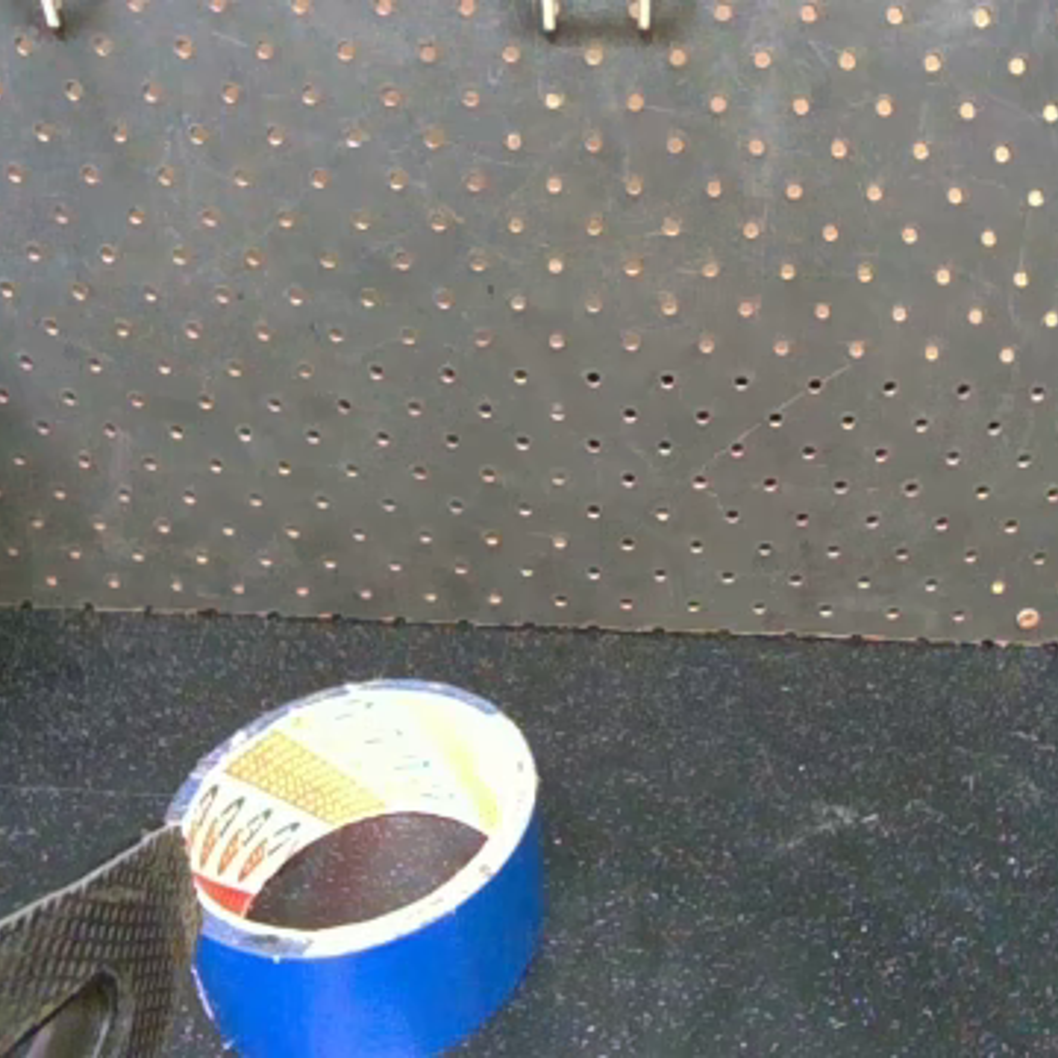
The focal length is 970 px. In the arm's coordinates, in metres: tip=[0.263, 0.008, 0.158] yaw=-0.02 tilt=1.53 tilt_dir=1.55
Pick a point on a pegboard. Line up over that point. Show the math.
Pegboard: pixel (941, 321)
Where the gripper would land: below the image
Error right in the image ≈ 0.095 m
Error up in the image ≈ 0.242 m
Image right, in the arm's axes = (cos(yaw), sin(yaw)) = (cos(-0.02), sin(-0.02)) = (1.000, -0.020)
Image up, in the arm's axes = (-sin(yaw), cos(yaw)) = (0.020, 1.000)
Move = error right × image right + error up × image up = 0.095 × (1.000, -0.020) + 0.242 × (0.020, 1.000) = (0.100, 0.240) m
Goal = tip + move = (0.263, 0.008) + (0.100, 0.240) = (0.363, 0.248) m
Distance to move = √(0.100² + 0.240²) = 0.260 m
Lined up to begin with (within 0.02 m)? 0.260 ≥ 0.02, so no
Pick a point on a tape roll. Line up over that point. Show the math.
Tape roll: pixel (354, 812)
Where the gripper would land: below the image
Error right in the image ≈ -0.088 m
Error up in the image ≈ 0.137 m
Image right, in the arm's axes = (cos(yaw), sin(yaw)) = (cos(-0.02), sin(-0.02)) = (1.000, -0.020)
Image up, in the arm's axes = (-sin(yaw), cos(yaw)) = (0.020, 1.000)
Move = error right × image right + error up × image up = -0.088 × (1.000, -0.020) + 0.137 × (0.020, 1.000) = (-0.085, 0.139) m
Goal = tip + move = (0.263, 0.008) + (-0.085, 0.139) = (0.178, 0.147) m
Distance to move = √((-0.085)² + 0.139²) = 0.163 m
Lined up to begin with (within 0.02 m)? 0.163 ≥ 0.02, so no
